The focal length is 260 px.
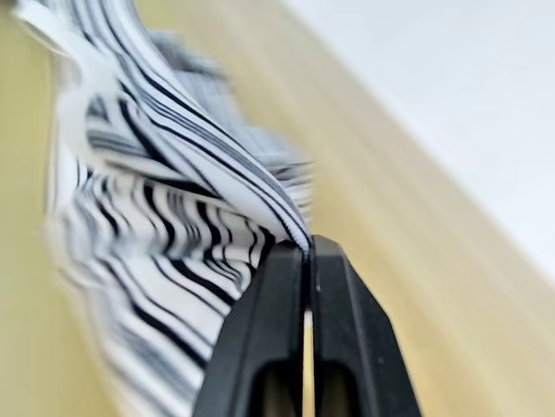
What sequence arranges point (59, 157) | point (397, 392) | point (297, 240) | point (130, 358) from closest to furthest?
1. point (397, 392)
2. point (297, 240)
3. point (130, 358)
4. point (59, 157)

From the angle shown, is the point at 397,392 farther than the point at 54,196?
No

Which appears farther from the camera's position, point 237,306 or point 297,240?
point 297,240

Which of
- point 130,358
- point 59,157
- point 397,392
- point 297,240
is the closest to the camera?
point 397,392

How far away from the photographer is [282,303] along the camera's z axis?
61 millimetres

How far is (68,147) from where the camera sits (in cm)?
23.2

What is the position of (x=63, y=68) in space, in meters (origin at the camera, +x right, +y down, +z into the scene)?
(-0.213, -0.139, 0.271)

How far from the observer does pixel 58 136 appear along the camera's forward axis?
0.235 metres

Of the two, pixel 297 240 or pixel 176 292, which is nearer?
pixel 297 240

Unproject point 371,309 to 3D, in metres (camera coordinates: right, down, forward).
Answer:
(0.022, 0.024, 0.060)

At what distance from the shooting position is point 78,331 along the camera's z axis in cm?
16.9

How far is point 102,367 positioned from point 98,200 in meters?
0.124

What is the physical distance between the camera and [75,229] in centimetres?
20.1

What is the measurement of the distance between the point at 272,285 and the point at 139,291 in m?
0.166

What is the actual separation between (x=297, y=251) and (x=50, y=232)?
0.207m

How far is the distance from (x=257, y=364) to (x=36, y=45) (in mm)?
382

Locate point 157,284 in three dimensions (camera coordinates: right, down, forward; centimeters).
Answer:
(-9.1, 5.7, 19.9)

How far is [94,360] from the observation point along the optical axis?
16.2cm

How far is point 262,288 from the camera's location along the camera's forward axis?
0.065 meters

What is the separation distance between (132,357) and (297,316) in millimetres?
160

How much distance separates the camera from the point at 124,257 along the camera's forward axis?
0.663 feet

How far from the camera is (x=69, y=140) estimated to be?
23.5 cm
